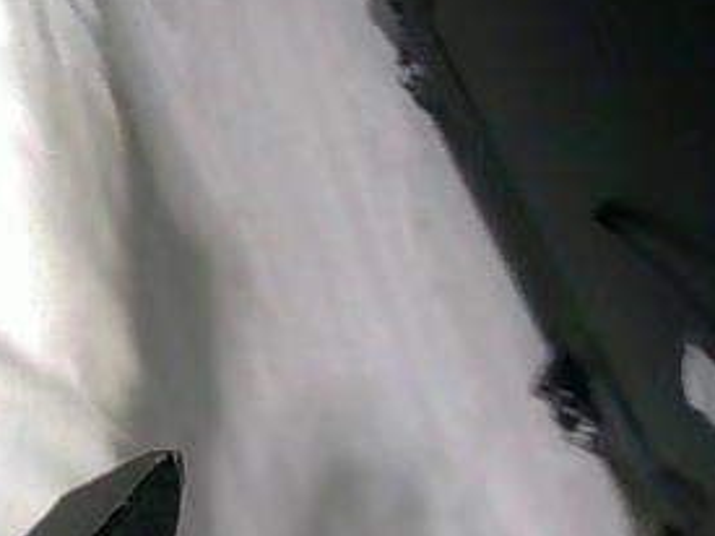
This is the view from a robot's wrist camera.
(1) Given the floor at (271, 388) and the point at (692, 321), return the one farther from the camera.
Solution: the floor at (271, 388)
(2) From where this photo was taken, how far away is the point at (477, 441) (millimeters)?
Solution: 818 millimeters
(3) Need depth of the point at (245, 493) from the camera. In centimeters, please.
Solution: 72.6 centimeters
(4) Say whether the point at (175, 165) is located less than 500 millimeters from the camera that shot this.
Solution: no
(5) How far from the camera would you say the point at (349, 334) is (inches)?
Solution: 32.0 inches
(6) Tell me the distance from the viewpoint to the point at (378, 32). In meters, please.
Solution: 0.920 meters
